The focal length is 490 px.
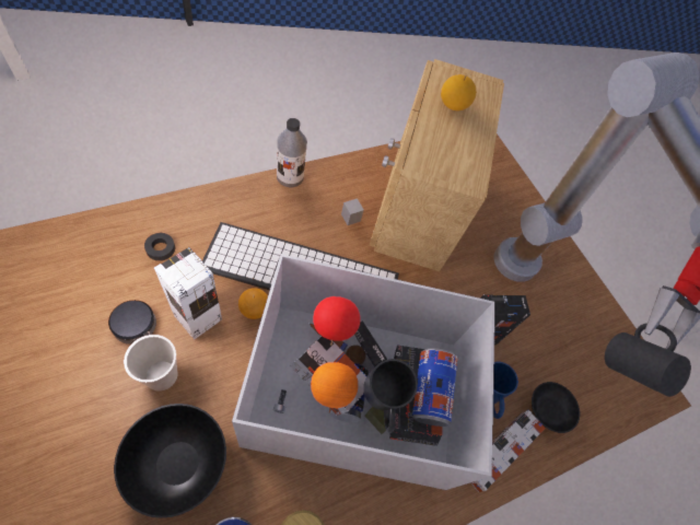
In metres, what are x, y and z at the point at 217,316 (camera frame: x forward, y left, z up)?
(1.002, 0.273, -0.111)

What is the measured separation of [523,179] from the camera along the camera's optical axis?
1364 millimetres

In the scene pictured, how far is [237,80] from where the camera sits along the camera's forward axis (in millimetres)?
2690

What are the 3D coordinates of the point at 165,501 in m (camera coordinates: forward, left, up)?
(0.835, 0.316, -0.409)

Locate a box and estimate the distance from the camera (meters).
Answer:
(190, 292), 0.848 meters

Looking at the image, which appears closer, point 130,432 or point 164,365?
point 130,432

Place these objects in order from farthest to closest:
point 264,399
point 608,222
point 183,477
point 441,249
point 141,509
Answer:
1. point 608,222
2. point 441,249
3. point 264,399
4. point 183,477
5. point 141,509

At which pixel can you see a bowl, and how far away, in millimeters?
[170, 461], 881 millimeters

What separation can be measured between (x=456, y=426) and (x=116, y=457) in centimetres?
60.7

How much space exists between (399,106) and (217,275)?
2.010 meters

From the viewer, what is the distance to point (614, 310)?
3.903 feet

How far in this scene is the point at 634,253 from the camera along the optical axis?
2.485 metres

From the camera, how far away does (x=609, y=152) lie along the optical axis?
0.853 metres

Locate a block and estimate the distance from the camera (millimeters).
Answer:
(352, 211), 1163 millimeters

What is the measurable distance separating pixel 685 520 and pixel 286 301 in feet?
6.133

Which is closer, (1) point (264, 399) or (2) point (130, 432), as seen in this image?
(2) point (130, 432)

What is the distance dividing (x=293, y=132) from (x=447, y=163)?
1.184ft

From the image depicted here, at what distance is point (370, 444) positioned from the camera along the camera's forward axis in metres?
0.946

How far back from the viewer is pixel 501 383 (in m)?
1.036

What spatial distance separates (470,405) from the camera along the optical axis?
0.884 metres
